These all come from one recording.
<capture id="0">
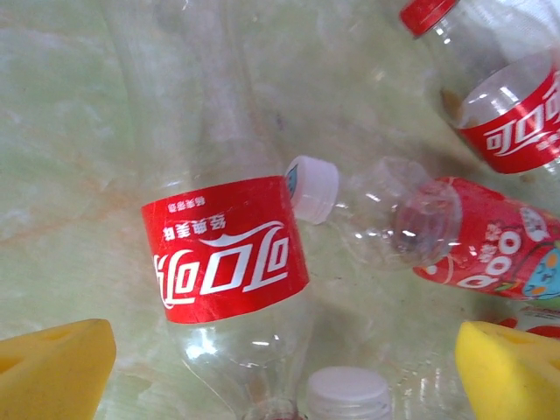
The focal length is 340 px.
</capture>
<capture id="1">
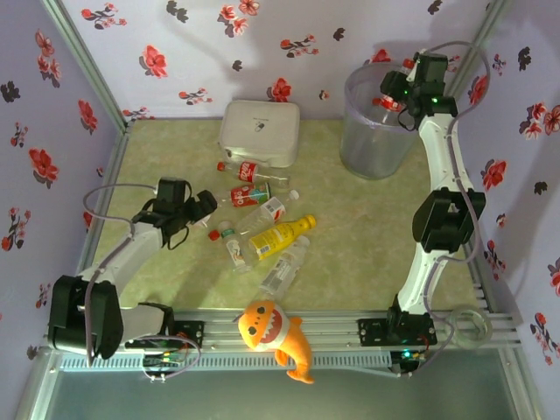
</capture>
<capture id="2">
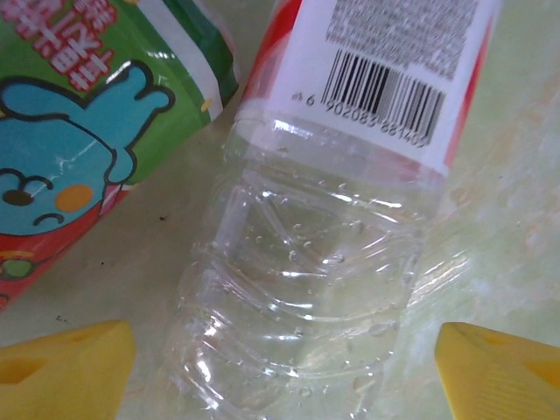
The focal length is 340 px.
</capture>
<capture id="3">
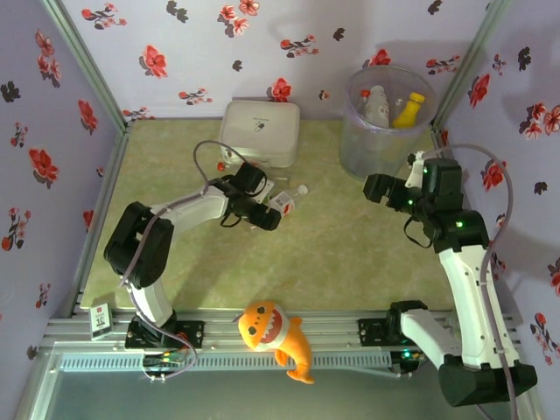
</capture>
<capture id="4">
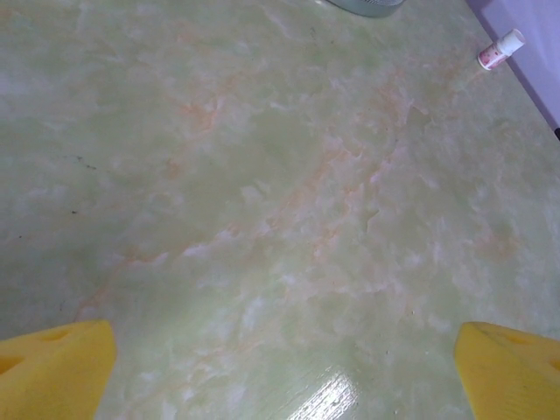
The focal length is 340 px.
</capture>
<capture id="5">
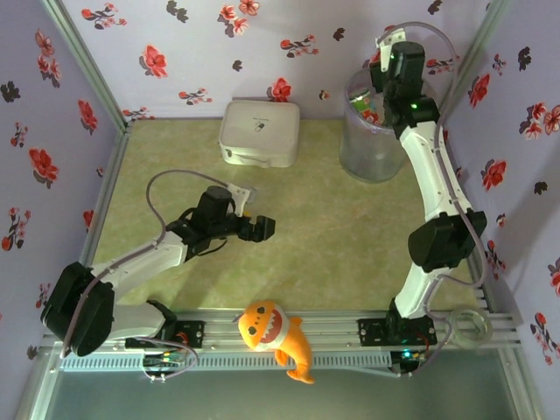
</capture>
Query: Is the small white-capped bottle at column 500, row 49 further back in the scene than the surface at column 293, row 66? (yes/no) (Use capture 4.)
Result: yes
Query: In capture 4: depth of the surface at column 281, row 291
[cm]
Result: 23.5
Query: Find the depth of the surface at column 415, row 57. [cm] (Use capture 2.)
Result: 8.0
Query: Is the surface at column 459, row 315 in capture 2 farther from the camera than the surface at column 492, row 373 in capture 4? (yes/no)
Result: yes
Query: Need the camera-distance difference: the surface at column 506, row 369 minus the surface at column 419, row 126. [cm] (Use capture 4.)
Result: -29.6
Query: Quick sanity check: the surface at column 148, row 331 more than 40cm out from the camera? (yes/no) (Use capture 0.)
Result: no
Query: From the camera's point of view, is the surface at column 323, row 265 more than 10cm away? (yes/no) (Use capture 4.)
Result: yes
